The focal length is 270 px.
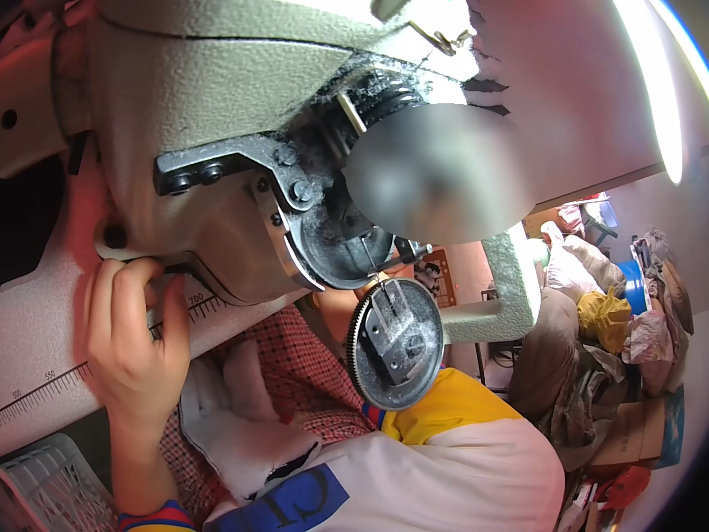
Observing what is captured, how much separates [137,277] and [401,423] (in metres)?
0.301

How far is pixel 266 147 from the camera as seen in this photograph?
0.071m

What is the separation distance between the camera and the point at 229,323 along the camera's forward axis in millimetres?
203

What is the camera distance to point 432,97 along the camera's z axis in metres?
0.089

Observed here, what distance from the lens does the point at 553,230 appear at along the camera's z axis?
1861 millimetres

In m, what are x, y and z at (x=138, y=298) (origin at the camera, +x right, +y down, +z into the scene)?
(-0.108, 0.017, 0.105)

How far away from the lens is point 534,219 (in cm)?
208.2

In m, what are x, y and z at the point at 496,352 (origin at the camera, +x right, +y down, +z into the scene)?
(1.157, 0.690, 1.903)

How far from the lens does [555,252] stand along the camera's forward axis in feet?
5.558

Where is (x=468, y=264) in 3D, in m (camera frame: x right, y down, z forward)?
(0.817, -0.011, 1.837)

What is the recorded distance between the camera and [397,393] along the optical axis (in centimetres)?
11.1

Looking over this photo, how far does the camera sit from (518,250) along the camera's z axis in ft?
0.325

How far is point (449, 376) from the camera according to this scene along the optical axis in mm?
289
